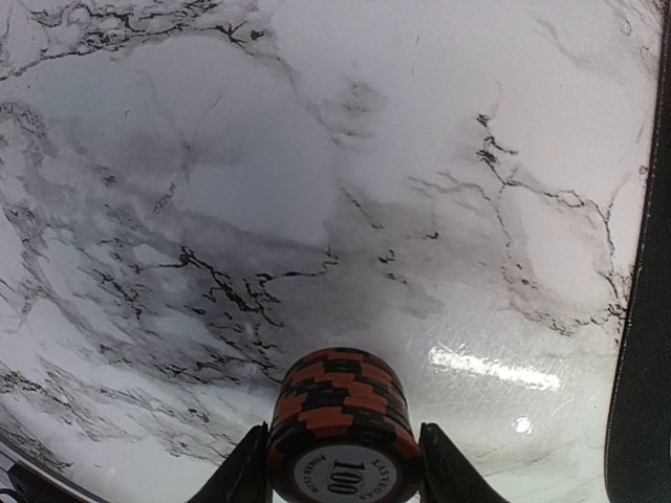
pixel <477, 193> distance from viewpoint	0.091 m
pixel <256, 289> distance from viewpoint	0.100 m
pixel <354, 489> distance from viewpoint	0.076 m
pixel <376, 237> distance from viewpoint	0.095 m
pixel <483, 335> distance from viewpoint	0.102 m
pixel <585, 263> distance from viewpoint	0.095 m
